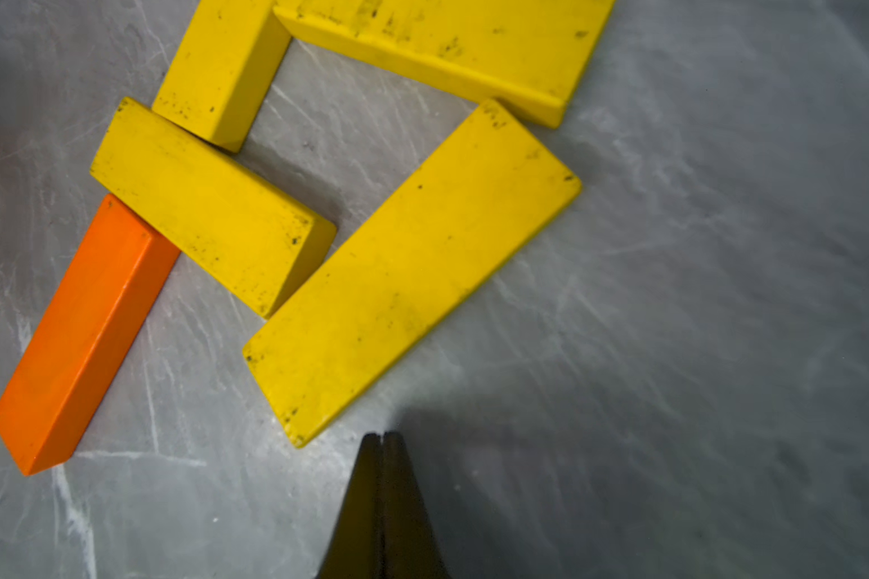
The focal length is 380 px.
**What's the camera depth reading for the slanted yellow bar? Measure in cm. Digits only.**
9.2

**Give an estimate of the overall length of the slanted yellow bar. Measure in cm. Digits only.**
9.0

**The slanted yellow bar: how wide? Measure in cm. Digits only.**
3.0

